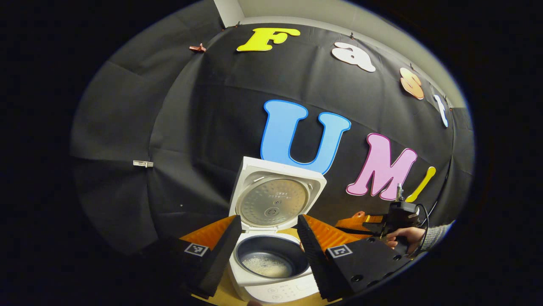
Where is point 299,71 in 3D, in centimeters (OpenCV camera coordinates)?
(11.8, -40.8, 45.8)

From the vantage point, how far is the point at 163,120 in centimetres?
44.6

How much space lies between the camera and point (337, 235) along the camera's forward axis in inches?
3.34

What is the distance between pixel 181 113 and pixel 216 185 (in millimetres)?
422

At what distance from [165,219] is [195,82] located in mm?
816

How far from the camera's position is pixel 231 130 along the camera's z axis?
0.523 metres

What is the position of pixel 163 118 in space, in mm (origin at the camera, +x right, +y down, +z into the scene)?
(-483, -192, 443)

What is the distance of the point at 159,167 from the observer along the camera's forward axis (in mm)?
465

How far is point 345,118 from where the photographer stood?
44.1 cm

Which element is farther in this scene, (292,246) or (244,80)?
(244,80)

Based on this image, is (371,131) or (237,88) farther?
(237,88)

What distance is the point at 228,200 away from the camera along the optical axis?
60.8 centimetres

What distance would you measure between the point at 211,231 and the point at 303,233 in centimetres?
8.5

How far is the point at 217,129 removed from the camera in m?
0.531

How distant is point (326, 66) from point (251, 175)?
23.39 inches

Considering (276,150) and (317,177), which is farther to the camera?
(276,150)

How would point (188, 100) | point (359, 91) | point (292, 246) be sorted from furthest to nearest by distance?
point (188, 100) → point (359, 91) → point (292, 246)

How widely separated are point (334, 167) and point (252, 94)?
0.456 metres

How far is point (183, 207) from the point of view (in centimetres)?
56.3

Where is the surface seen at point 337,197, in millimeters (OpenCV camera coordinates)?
(280, 198, 505)

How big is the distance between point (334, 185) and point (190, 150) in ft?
2.139

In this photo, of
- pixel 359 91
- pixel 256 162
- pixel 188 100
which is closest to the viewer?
pixel 256 162

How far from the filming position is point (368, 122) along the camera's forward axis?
42.4cm
